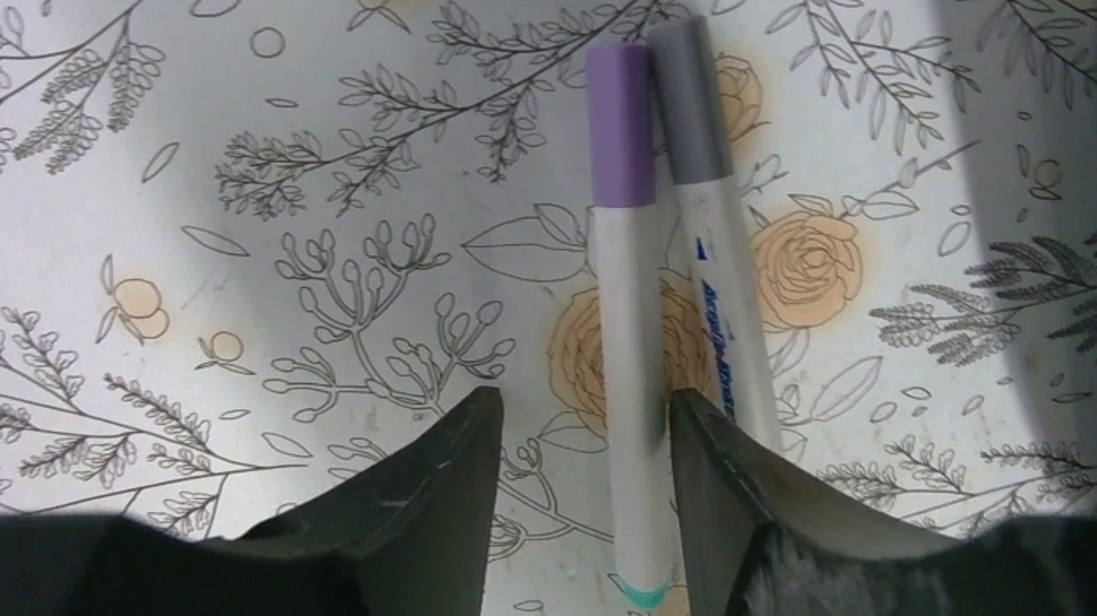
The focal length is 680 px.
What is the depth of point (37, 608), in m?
0.032
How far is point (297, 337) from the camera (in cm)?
14.7
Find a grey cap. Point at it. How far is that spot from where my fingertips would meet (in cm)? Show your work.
Where the fingertips would meet: pixel (586, 402), depth ≈ 14.9 cm
Grey cap: pixel (678, 41), depth ≈ 12.7 cm
Ahead = object depth - fingertip depth = 12.7 - 14.9 = -2.2 cm
Right of the fingertips ≈ 1.7 cm
Down from the fingertips ≈ -7.0 cm
Total distance = √(ahead² + right² + down²) = √((-2.2)² + 1.7² + (-7.0)²) = 7.5 cm
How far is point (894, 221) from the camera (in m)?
0.146
